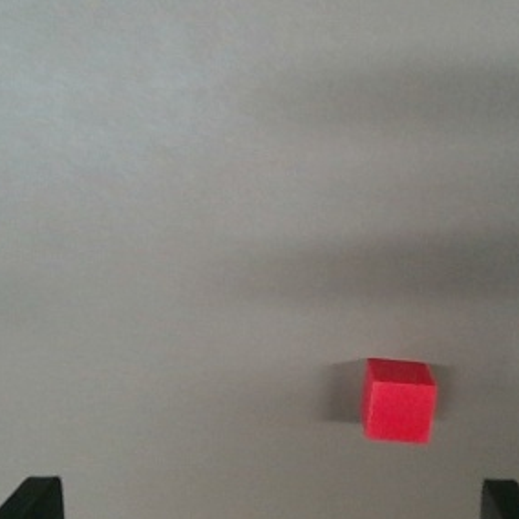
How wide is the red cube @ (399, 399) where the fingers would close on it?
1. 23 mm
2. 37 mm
2.
